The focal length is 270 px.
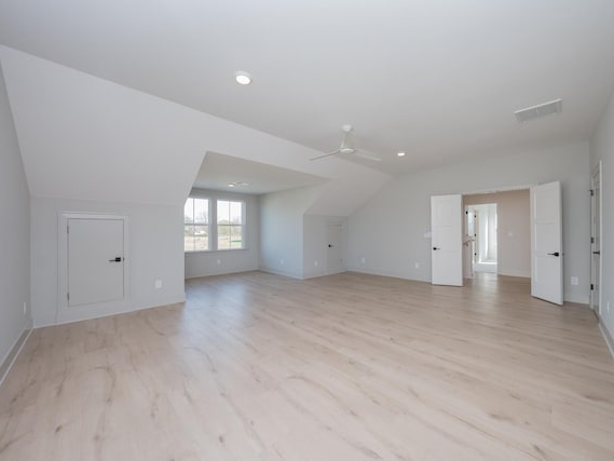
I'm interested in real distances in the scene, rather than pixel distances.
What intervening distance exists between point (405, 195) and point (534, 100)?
404cm

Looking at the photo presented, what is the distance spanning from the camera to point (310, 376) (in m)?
2.42

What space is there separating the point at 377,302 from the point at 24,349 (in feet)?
15.4

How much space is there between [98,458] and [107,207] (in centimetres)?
365

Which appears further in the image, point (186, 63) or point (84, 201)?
point (84, 201)

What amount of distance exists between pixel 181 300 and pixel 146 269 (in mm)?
834

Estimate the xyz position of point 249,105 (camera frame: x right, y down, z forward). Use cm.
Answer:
(-68, -150, 326)

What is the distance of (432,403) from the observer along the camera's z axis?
2.01m

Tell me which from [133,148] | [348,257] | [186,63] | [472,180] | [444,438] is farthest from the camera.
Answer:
[348,257]

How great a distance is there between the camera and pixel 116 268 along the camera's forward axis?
4302 mm

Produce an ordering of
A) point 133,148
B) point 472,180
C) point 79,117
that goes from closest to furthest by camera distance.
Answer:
point 79,117 < point 133,148 < point 472,180

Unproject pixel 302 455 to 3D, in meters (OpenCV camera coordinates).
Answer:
(-0.02, 1.30, 1.57)

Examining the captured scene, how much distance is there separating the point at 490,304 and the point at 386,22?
4.58 meters

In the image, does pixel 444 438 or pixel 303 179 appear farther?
pixel 303 179

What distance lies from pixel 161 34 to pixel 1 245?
94.4 inches

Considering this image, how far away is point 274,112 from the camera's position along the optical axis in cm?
347

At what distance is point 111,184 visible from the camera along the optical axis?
3.97 meters

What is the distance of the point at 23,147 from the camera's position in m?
3.11

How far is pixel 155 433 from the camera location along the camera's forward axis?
1764mm

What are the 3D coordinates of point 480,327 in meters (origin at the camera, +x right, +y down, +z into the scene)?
(2.29, 1.28, 3.52)

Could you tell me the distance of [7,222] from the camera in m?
2.72

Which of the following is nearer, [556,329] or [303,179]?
[556,329]

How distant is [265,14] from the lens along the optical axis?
1.92 m
